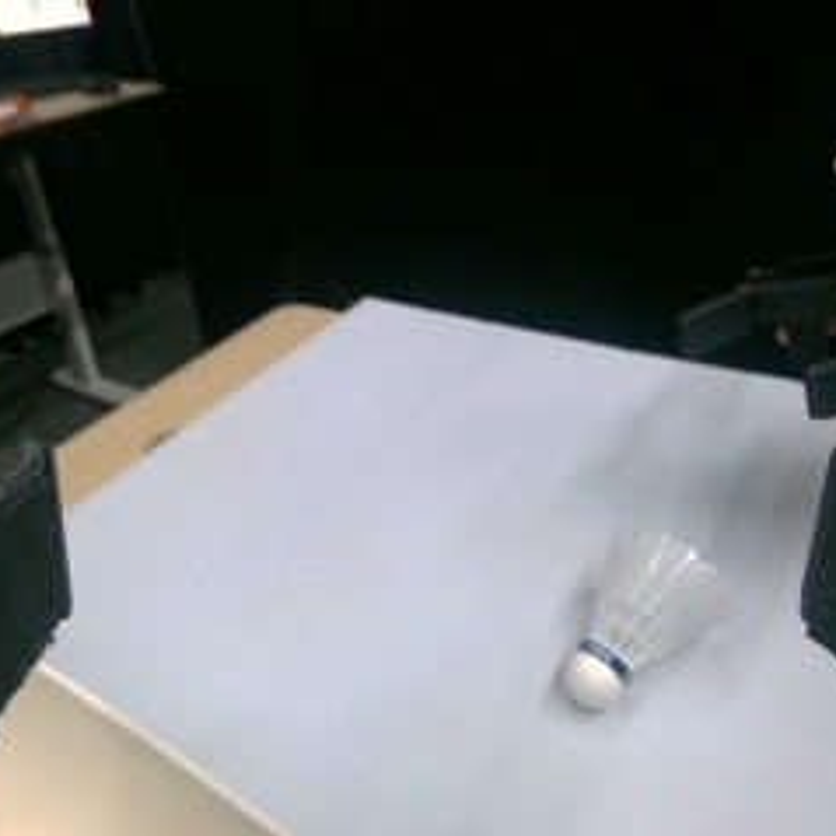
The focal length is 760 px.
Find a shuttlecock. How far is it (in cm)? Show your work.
Pixel: (645, 613)
Edges: (604, 707), (684, 548)
Apparent size = √((684 − 604)² + (707 − 548)²) = 178 px
True size ≈ 8.0 cm
Distance = focal length × true size ÷ apparent size = 760 × 8.0 ÷ 178 = 34.2 cm
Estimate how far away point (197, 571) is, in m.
0.434
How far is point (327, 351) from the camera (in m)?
0.654
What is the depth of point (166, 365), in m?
2.240
